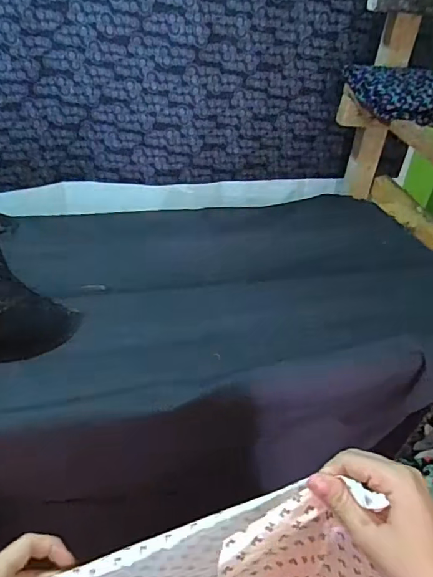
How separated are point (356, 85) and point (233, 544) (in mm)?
870

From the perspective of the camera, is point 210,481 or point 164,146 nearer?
point 210,481

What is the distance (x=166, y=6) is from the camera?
0.897m

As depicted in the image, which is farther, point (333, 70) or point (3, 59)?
point (333, 70)

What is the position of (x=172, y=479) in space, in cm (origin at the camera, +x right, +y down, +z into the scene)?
(-7.7, 33.4, 83.9)

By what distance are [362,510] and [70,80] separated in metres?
0.921

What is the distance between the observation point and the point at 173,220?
0.986 metres

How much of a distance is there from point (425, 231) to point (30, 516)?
2.987ft

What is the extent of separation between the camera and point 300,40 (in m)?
0.995

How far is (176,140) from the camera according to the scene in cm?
105.4

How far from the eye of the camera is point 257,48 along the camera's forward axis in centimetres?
98.2

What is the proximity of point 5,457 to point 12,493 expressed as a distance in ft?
0.215

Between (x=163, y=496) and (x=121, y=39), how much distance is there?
84.0cm

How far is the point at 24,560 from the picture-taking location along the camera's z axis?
1.154 feet

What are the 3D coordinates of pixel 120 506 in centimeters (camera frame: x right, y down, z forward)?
(-16.8, 38.0, 83.6)

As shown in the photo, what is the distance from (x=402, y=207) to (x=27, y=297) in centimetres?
80.6

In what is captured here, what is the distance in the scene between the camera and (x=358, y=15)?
981 millimetres

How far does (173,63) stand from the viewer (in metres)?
0.956

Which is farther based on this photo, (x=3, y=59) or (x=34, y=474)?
(x=3, y=59)

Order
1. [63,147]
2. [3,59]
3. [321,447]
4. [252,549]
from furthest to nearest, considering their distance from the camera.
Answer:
[63,147], [3,59], [321,447], [252,549]

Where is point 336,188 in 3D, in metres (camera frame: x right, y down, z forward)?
(0.303, -0.253, 1.224)

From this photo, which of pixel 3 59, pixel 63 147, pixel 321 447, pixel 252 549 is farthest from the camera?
pixel 63 147

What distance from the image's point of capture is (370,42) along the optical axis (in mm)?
1009
